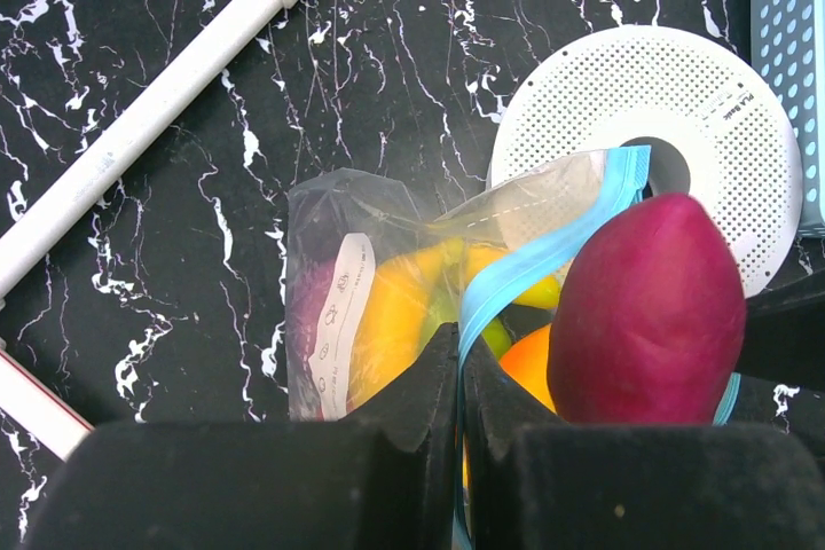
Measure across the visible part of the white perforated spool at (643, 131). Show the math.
Real size ≈ 19.0 cm
Opposite edges: (526, 81), (801, 199)
Apparent size = √((801 − 526)² + (199 − 81)²) = 299 px
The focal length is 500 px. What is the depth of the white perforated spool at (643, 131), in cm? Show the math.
Distance = focal length × real size / apparent size = 500 × 19.0 / 299 = 31.8 cm
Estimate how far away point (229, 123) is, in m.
0.372
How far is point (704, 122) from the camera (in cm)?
31.2
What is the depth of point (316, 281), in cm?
36.3
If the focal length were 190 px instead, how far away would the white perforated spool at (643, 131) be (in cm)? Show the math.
Distance = focal length × real size / apparent size = 190 × 19.0 / 299 = 12.1 cm
